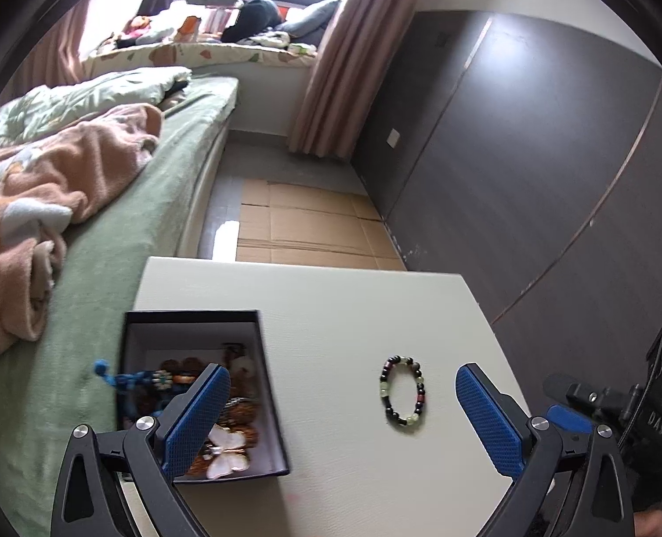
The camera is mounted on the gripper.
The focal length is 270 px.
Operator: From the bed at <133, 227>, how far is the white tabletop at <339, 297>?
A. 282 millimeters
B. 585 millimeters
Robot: A. 282 millimeters
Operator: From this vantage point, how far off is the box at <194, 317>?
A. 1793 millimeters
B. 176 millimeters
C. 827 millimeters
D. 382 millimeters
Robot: B. 176 millimeters
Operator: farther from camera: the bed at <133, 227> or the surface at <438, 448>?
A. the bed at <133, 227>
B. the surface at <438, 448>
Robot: A. the bed at <133, 227>
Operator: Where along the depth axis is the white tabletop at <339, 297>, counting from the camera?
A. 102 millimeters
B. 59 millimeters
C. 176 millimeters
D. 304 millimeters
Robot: D. 304 millimeters
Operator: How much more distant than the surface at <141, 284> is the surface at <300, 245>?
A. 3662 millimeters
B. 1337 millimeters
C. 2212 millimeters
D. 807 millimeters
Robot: D. 807 millimeters
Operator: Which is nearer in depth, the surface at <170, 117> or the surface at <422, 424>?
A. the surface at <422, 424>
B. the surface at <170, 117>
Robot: A. the surface at <422, 424>
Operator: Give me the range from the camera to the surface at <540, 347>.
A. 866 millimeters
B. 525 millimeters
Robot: B. 525 millimeters
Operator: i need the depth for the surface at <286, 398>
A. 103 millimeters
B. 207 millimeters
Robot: B. 207 millimeters
